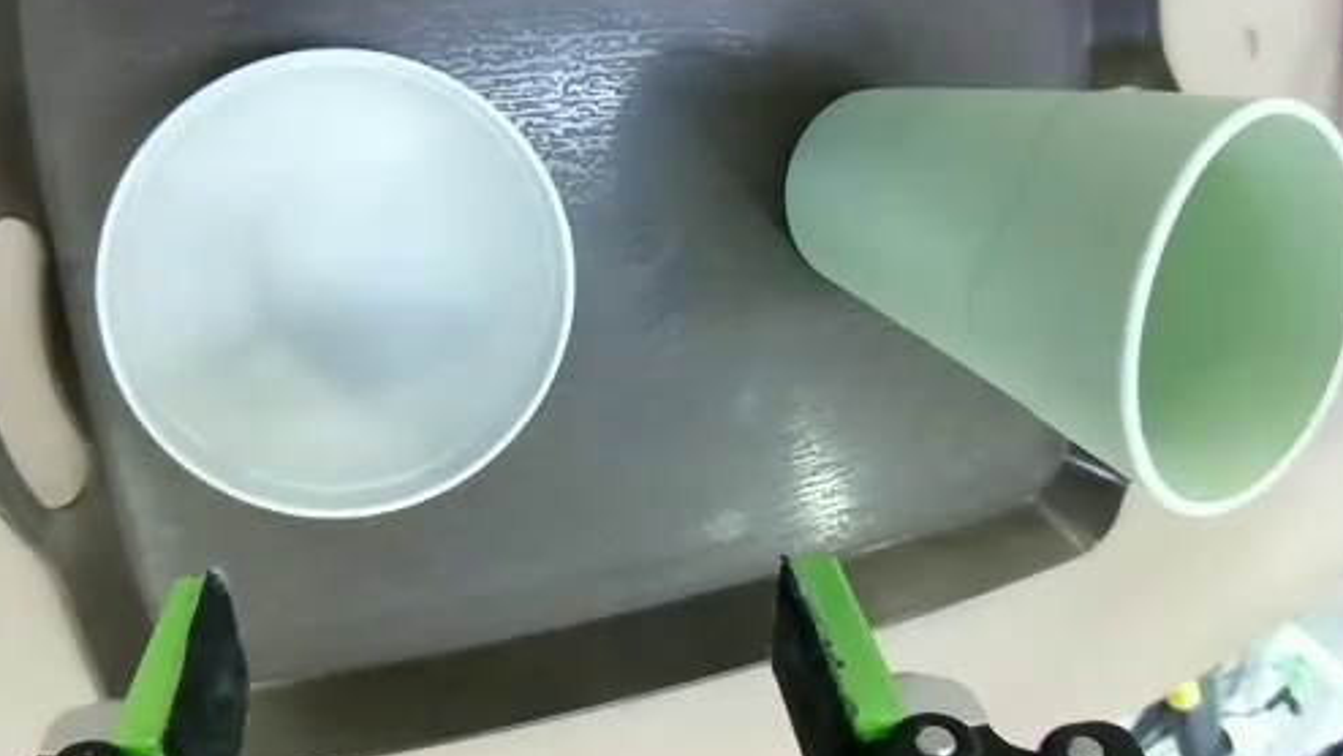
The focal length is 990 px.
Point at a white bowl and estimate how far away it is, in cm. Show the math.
Location: (330, 278)
Opposite edges: (167, 117), (500, 450)
Span in pixels = √((500 - 167)² + (450 - 117)²) = 471 px
Real span ≈ 11.8 cm
Depth = focal length × real span / span in pixels = 990 × 11.8 / 471 = 24.8 cm
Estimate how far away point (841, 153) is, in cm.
27.7
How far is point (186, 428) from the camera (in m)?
0.245
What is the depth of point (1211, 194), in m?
0.210
